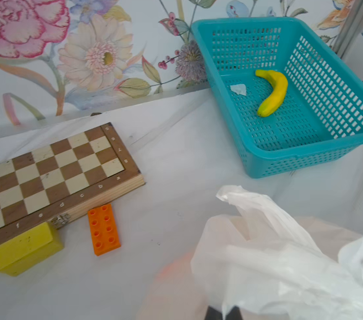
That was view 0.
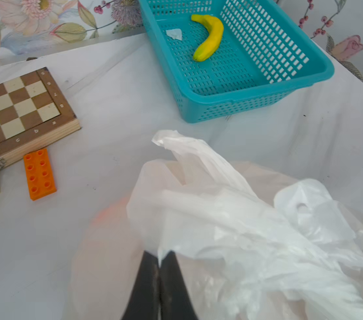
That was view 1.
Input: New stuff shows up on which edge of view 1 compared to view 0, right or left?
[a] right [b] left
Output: a
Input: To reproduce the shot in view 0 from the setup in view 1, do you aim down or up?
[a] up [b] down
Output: a
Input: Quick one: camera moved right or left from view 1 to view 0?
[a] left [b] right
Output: a
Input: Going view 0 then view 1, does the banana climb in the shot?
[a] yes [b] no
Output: a
